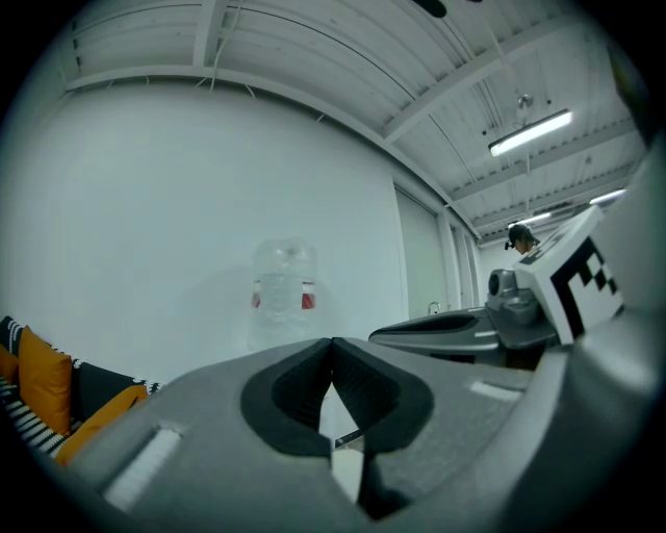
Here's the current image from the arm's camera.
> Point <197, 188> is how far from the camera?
0.66 m
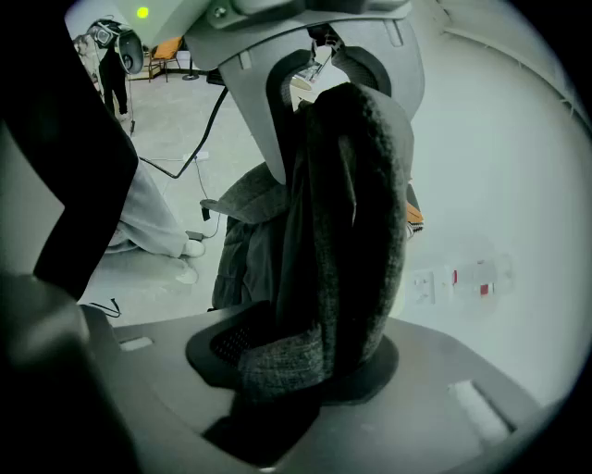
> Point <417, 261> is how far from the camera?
1.12 m
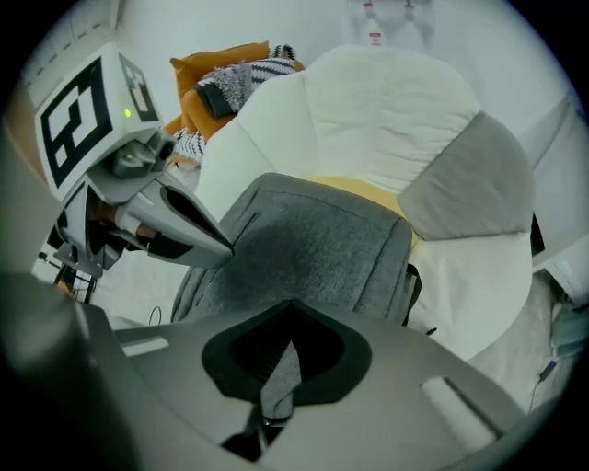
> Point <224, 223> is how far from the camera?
0.22 m
